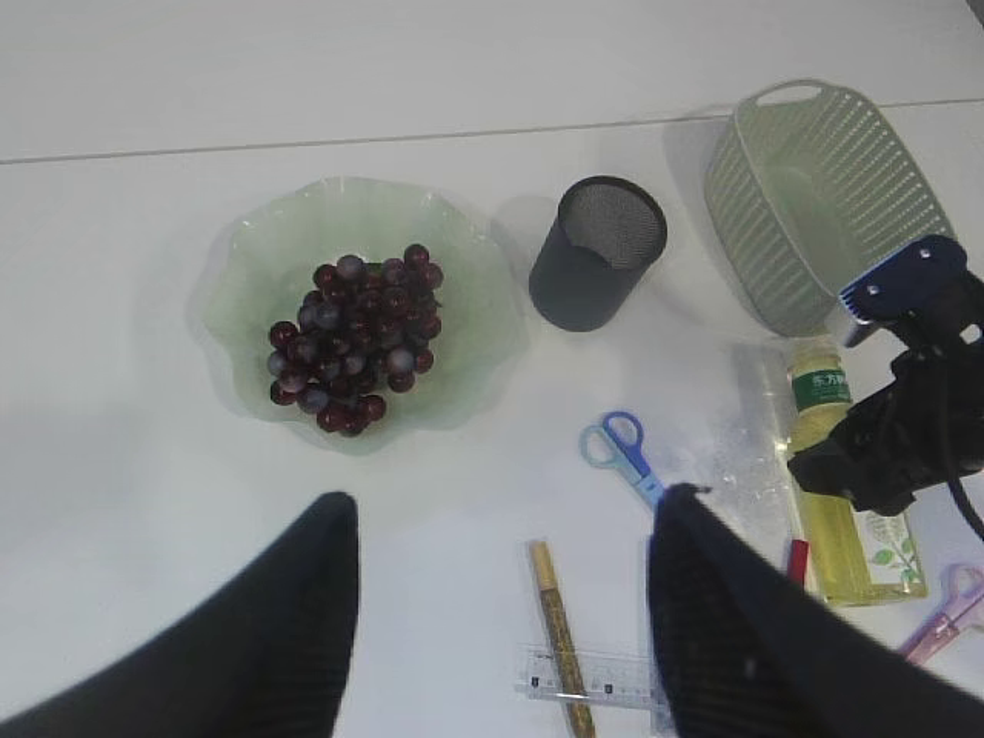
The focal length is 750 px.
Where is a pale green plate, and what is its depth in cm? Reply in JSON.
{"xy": [340, 216], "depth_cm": 59.1}
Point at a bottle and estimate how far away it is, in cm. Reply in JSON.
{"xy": [863, 552], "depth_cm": 53.1}
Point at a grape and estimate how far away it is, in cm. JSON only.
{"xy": [282, 331], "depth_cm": 48.8}
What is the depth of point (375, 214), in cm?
59.8
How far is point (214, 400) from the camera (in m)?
0.55
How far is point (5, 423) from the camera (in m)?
0.52
